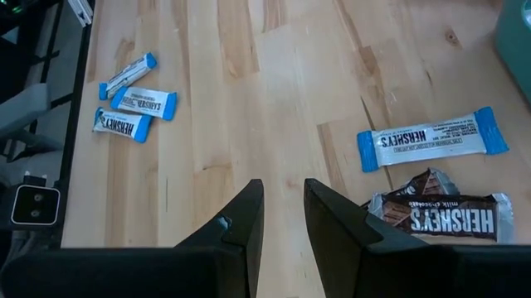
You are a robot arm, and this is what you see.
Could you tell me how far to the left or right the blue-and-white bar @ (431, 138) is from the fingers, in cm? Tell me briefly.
About 11 centimetres right.
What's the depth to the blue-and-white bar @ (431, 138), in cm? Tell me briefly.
Maybe 20 centimetres.
